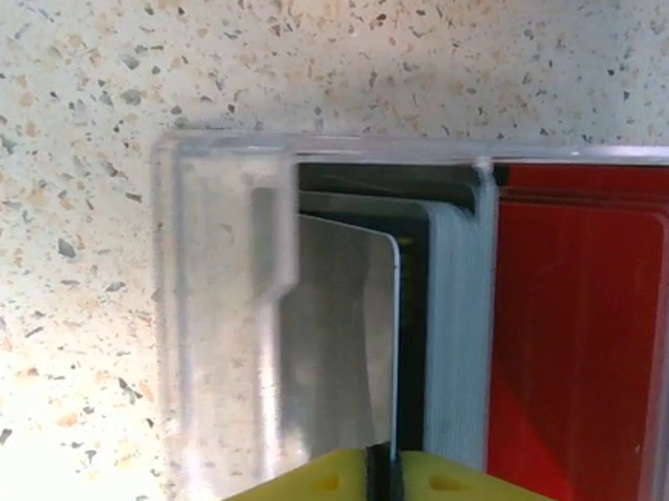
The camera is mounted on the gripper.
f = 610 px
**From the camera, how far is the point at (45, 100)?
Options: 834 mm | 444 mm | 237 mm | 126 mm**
126 mm

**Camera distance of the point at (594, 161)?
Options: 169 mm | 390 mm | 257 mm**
169 mm

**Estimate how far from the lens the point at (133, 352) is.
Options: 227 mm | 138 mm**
138 mm

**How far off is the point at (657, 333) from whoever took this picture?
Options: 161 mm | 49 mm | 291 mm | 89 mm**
89 mm

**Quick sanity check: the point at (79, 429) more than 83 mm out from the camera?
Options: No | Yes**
Yes

